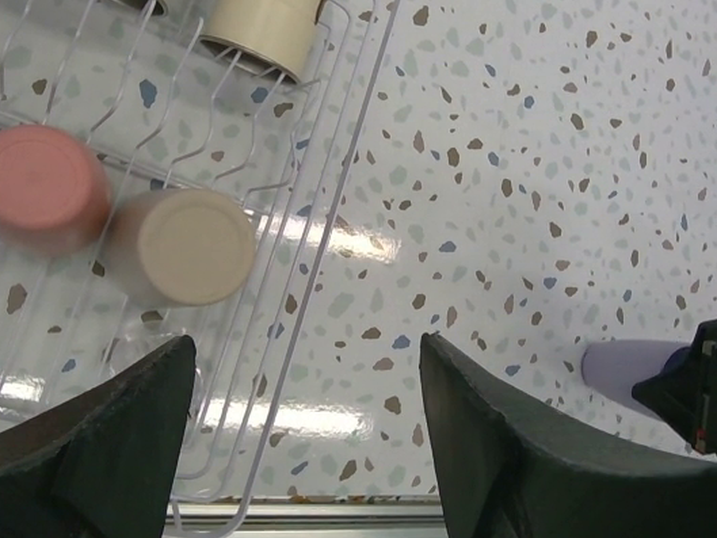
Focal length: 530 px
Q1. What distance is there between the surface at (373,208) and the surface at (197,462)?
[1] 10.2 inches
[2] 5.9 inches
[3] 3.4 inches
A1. [1]

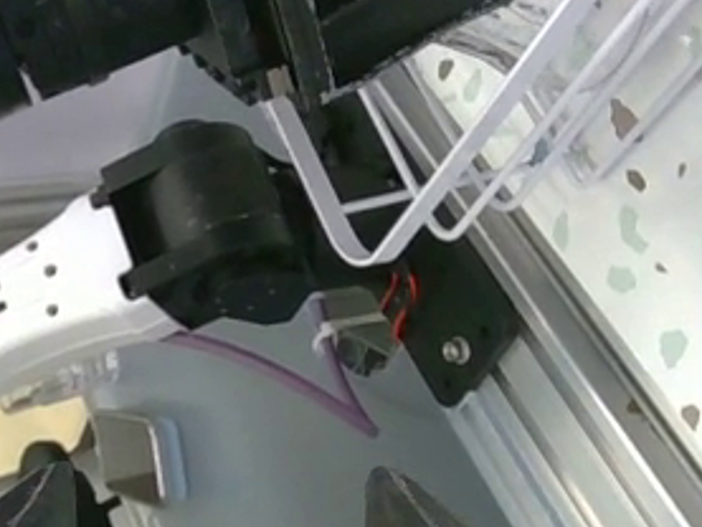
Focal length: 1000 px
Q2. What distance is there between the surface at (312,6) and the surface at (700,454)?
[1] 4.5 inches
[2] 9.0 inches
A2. [2]

